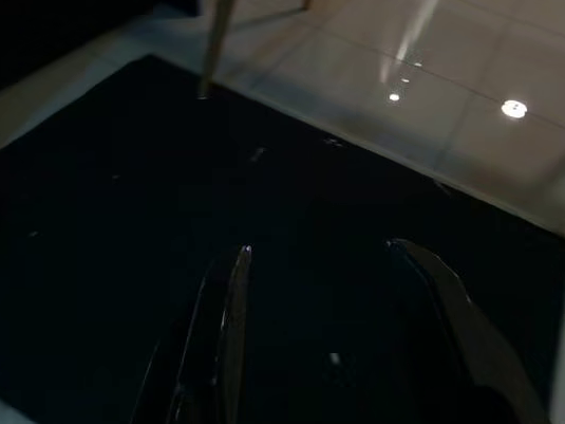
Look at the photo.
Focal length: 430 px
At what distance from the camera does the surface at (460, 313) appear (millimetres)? The surface at (460, 313) lies at roughly 76 mm from the camera.
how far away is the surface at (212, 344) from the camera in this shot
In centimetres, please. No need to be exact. In this image, the depth of the surface at (212, 344) is roughly 7 cm.
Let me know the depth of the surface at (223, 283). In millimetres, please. The surface at (223, 283) lies at roughly 87 mm from the camera.
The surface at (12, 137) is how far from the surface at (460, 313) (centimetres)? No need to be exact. The segment joining the surface at (460, 313) and the surface at (12, 137) has a length of 120 cm.
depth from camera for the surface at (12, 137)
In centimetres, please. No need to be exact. The surface at (12, 137) sits 104 cm from the camera.
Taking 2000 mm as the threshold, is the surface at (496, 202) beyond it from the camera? No.
